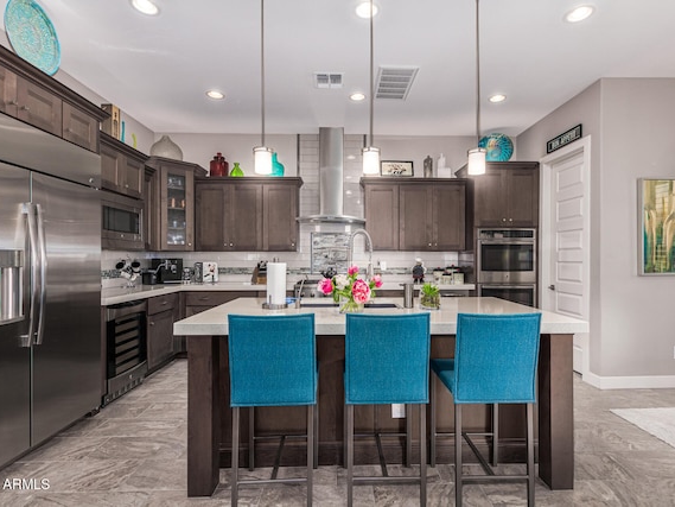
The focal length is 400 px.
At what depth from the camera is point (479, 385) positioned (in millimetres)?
1970

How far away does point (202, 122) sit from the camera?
5.19m

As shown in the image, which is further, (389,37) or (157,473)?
(389,37)

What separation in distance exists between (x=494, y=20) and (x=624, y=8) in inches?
34.3

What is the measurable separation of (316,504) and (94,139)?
307cm

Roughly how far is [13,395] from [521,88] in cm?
490

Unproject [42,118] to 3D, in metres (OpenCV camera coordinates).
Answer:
(-1.92, -0.88, 2.62)

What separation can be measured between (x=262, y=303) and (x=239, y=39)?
7.04 feet

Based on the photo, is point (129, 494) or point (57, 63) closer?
point (129, 494)

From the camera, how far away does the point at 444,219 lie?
529 cm

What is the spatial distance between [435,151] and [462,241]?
4.52 ft

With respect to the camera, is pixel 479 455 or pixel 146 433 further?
pixel 146 433

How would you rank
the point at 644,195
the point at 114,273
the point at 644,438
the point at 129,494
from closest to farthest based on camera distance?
the point at 129,494 → the point at 644,438 → the point at 644,195 → the point at 114,273

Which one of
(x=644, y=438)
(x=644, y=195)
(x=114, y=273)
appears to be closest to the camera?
(x=644, y=438)

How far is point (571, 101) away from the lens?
172 inches

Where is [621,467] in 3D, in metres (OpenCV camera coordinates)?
(1.74, 1.31, 2.40)

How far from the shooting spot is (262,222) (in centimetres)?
530

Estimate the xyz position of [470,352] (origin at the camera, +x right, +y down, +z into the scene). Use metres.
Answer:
(0.66, 0.49, 1.96)

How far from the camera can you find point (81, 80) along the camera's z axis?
3.97m

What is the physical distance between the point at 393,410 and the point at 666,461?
177 centimetres

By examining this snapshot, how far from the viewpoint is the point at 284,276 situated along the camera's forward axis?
2507mm

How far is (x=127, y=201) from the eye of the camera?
13.7 ft

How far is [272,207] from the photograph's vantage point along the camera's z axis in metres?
5.29
